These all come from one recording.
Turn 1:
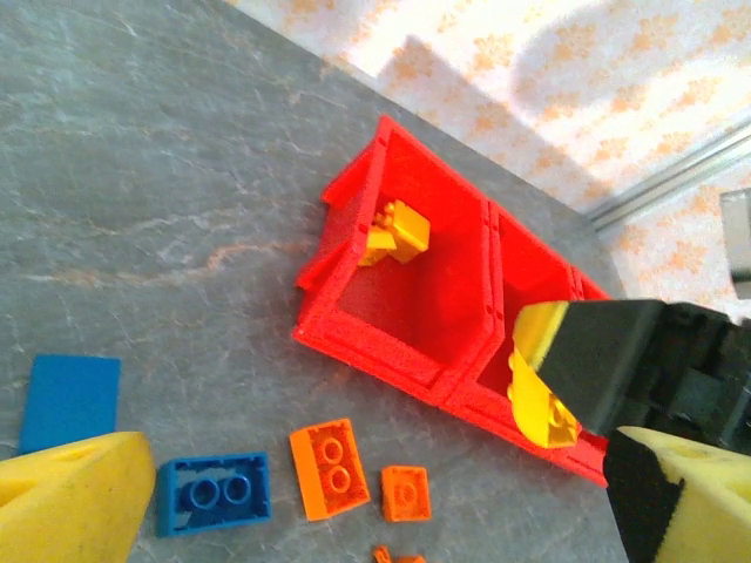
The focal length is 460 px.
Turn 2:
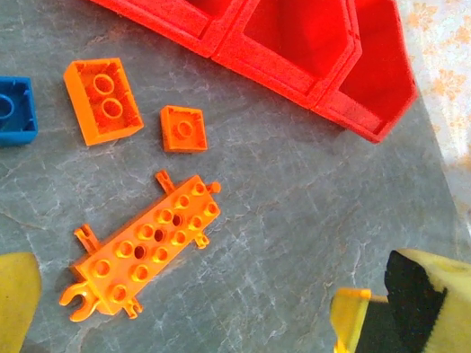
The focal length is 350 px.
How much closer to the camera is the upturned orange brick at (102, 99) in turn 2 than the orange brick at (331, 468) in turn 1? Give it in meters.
0.048
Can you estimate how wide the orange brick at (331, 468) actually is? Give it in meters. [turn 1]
0.037
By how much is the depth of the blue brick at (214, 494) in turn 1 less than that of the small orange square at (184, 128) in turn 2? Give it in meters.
0.045
